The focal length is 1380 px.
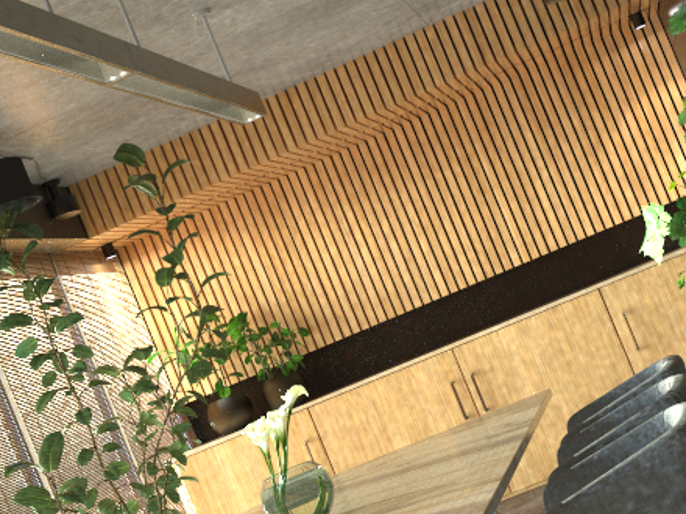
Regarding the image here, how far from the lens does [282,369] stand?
11094mm

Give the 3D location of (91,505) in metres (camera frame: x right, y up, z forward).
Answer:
(-1.59, -1.58, 8.89)

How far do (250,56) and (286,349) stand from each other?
3087 mm

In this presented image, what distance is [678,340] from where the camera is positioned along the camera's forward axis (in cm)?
1028

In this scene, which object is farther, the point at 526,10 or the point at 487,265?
the point at 487,265

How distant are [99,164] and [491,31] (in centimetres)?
304

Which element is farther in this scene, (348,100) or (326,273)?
(326,273)

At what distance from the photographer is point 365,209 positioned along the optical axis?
11367 millimetres

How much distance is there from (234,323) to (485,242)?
2.14 meters

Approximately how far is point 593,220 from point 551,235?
1.18ft

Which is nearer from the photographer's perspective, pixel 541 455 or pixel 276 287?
pixel 541 455

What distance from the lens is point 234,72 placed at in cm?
915

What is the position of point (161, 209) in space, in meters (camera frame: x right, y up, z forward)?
(-1.17, 0.31, 9.05)

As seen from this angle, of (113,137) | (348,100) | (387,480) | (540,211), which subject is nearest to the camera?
(387,480)

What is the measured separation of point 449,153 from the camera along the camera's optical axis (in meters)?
11.2

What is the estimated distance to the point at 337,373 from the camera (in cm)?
1165

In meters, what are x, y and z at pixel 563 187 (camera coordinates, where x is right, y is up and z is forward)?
(1.77, 0.56, 11.03)

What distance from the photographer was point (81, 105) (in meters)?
8.43

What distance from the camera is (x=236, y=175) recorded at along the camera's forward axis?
34.2ft

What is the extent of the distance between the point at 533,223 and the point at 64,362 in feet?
13.1

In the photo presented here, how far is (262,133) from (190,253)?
1725 mm

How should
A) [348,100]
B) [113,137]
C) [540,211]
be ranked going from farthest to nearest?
1. [540,211]
2. [348,100]
3. [113,137]

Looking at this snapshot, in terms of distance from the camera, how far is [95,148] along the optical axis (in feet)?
32.1
